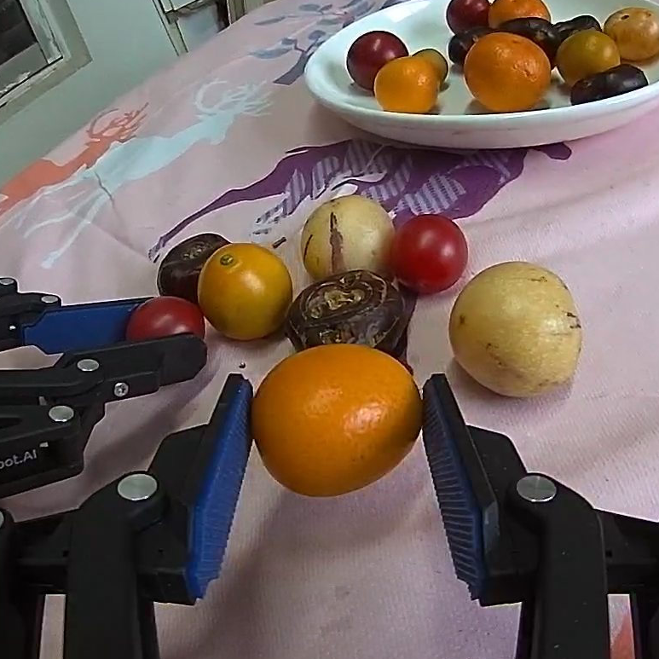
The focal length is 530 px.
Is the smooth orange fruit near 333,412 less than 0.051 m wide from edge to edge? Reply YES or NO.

YES

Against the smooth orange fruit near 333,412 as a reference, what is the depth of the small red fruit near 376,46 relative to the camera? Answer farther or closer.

farther

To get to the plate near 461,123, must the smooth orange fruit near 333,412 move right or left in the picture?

right

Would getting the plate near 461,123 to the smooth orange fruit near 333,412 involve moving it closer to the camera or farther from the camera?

closer

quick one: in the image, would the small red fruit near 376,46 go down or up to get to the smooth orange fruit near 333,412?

down

